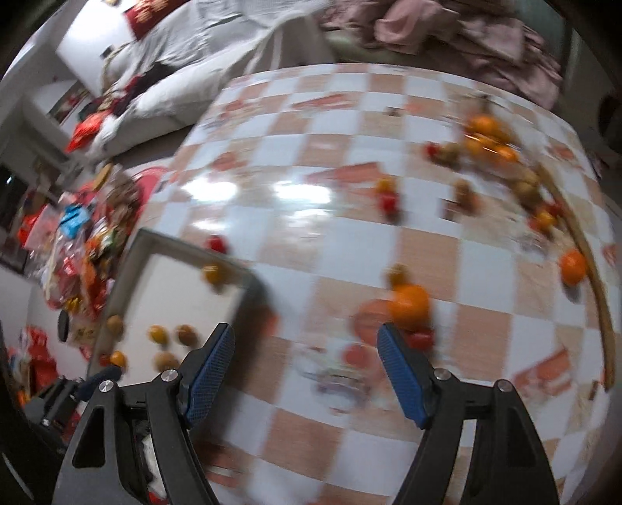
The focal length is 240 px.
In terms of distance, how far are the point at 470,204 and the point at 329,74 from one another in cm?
34.9

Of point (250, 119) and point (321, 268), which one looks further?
point (250, 119)

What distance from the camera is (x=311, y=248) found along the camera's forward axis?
0.759ft

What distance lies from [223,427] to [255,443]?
0.122ft

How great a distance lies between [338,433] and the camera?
16.5 centimetres

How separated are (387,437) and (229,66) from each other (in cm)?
128.5

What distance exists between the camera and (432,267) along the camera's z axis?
7.65 inches

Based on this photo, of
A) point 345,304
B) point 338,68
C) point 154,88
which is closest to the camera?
point 345,304

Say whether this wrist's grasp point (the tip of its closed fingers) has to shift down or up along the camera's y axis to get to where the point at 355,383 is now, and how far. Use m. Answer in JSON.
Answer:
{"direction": "down", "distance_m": 0.061}

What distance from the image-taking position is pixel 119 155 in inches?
68.60

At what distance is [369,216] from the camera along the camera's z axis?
0.227 metres

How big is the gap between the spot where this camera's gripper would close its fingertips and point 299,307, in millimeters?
85

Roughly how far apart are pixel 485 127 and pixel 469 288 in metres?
0.208

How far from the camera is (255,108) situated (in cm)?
35.5

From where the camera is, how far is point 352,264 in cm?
21.5

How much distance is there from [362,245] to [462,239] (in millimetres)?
101

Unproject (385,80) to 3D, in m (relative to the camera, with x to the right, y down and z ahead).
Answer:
(0.136, -0.314, 0.301)

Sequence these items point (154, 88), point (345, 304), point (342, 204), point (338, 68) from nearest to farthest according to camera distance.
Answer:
point (345, 304) < point (342, 204) < point (338, 68) < point (154, 88)

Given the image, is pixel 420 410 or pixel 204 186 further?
pixel 204 186

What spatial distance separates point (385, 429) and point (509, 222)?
237mm

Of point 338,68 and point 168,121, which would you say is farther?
point 168,121

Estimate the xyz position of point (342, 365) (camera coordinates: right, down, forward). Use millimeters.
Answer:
(31, 84, 187)

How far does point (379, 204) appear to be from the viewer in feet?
0.707

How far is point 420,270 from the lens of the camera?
197 mm

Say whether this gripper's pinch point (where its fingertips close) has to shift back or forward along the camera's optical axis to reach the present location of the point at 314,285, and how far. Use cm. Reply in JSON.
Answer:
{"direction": "forward", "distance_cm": 8.8}

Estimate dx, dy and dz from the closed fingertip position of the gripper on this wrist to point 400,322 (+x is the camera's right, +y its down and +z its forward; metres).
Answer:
(0.070, 0.006, 0.034)

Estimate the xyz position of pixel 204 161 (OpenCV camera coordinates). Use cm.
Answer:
(-16.2, -16.6, 33.3)
